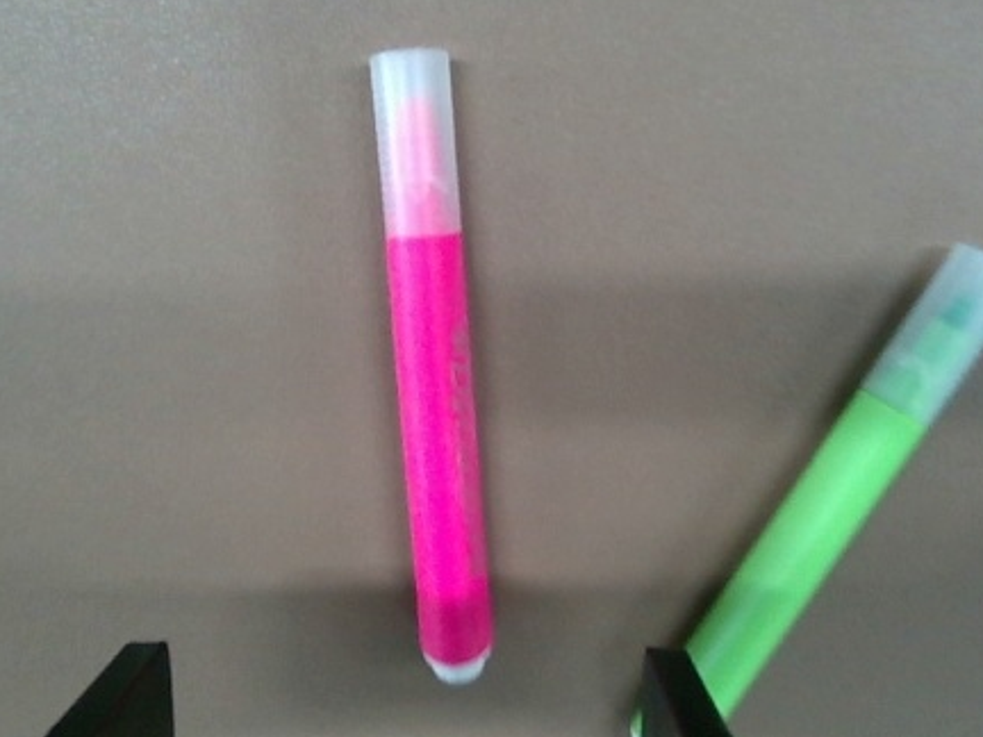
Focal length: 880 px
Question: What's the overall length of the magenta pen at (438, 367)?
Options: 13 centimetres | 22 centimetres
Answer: 13 centimetres

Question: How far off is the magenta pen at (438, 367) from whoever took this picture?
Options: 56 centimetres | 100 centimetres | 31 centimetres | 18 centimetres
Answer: 18 centimetres

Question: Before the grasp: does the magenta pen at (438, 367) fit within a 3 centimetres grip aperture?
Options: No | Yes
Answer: Yes

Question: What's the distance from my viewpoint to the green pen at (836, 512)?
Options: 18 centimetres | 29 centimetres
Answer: 18 centimetres

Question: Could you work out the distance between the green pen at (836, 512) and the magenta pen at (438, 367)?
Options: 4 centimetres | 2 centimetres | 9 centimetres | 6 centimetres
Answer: 9 centimetres

